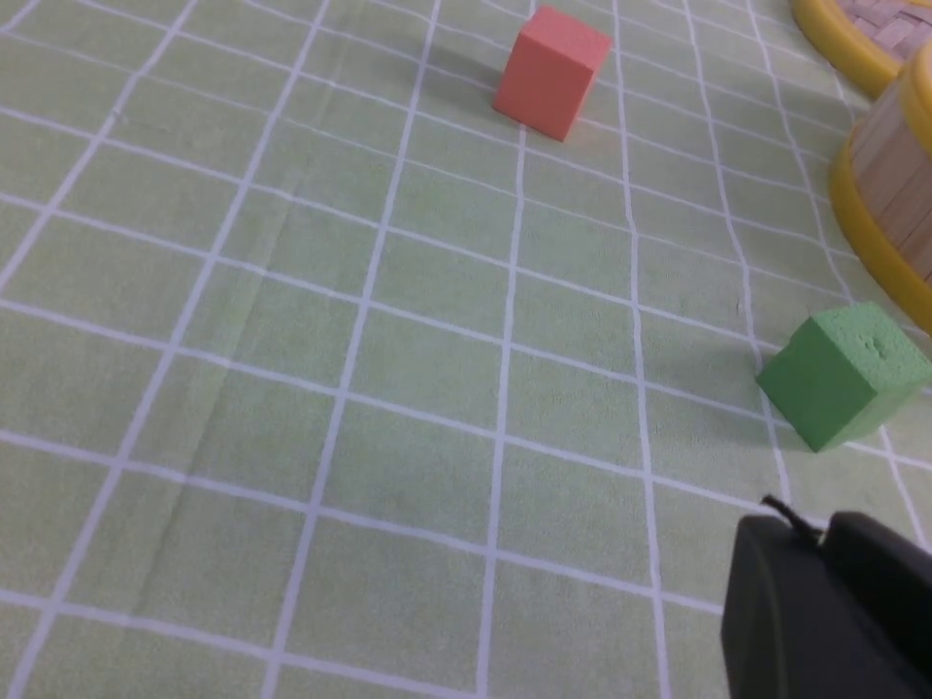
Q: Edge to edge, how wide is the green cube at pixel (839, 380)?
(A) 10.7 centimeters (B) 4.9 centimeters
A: B
